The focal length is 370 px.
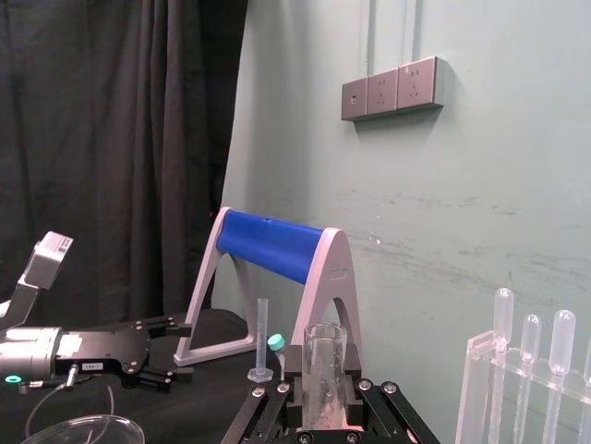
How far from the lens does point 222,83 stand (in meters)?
1.207

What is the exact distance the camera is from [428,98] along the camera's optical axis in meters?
0.693

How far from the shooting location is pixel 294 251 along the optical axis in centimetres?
46.4

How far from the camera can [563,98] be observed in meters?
0.551

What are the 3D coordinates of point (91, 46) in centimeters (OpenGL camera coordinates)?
(-62.3, 54.5, -108.3)

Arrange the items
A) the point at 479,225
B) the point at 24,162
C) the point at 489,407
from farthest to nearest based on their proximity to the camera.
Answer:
the point at 24,162 → the point at 479,225 → the point at 489,407

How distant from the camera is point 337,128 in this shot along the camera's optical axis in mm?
968

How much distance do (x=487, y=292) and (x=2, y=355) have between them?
0.705m

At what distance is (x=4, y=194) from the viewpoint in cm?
103.6

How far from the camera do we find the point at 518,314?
0.610m

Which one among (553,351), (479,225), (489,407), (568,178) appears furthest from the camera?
(479,225)

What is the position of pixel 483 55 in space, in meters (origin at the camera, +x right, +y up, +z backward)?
(0.331, 0.311, -0.648)

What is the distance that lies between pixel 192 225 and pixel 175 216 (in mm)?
50

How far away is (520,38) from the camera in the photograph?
59.8 cm

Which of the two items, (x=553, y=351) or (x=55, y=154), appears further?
(x=55, y=154)

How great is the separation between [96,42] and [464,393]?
1290mm

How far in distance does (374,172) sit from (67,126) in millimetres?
918

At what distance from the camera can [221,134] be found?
1224 millimetres

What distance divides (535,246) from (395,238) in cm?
28.6

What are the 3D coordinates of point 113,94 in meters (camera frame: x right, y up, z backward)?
(-0.574, 0.410, -1.113)

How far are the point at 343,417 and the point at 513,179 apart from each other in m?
0.600

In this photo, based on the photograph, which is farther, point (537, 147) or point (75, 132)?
point (75, 132)

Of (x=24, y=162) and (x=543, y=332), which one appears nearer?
(x=543, y=332)
